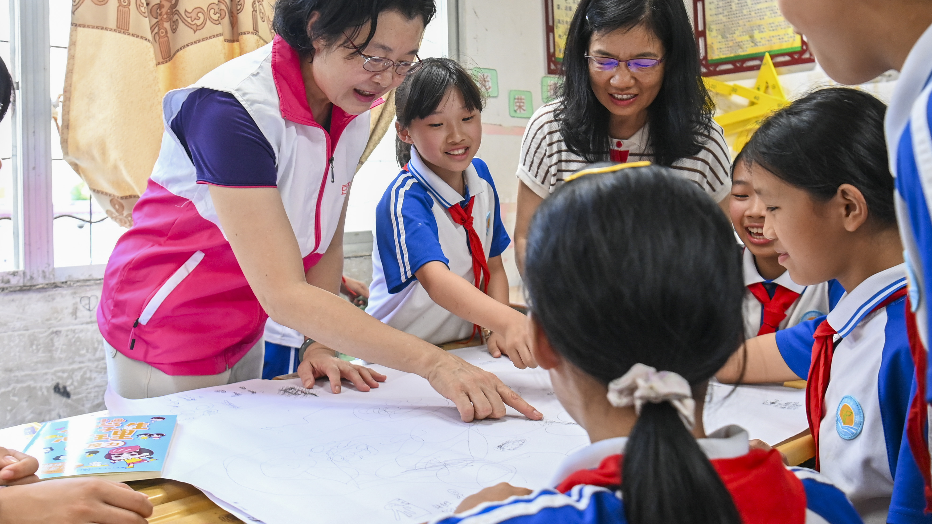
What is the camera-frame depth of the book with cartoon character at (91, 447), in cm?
99.7
